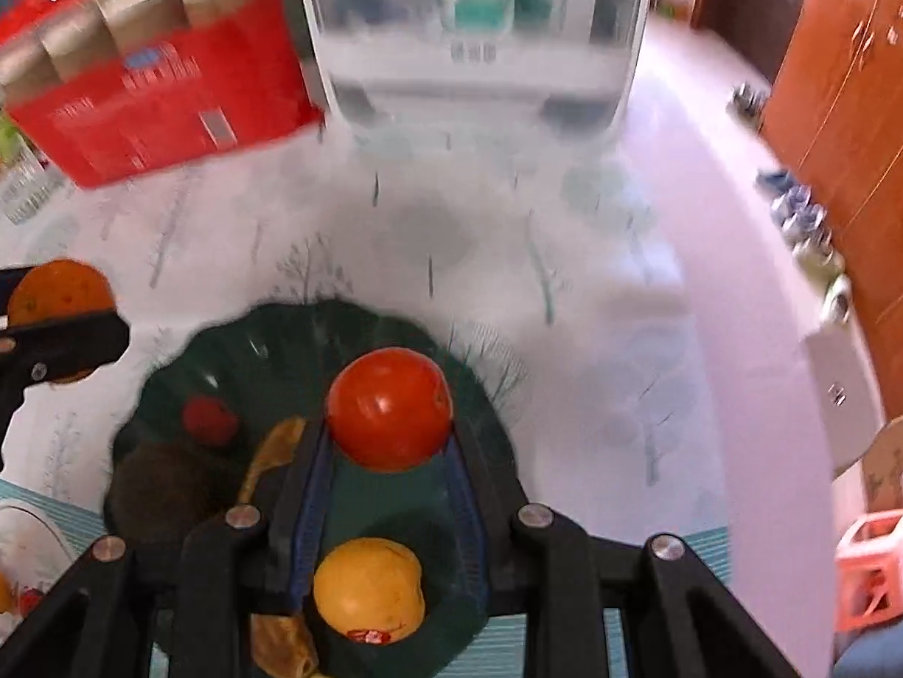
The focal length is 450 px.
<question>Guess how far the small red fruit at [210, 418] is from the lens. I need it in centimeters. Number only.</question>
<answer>23.9</answer>
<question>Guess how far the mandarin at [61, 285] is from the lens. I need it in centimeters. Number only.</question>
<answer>12.3</answer>
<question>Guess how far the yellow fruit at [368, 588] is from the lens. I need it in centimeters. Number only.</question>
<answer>17.0</answer>
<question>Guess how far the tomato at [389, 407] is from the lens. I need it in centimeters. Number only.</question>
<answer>10.9</answer>
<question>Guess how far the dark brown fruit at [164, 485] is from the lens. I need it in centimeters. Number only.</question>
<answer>19.6</answer>
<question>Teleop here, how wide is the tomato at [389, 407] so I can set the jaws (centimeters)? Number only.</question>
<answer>3.3</answer>
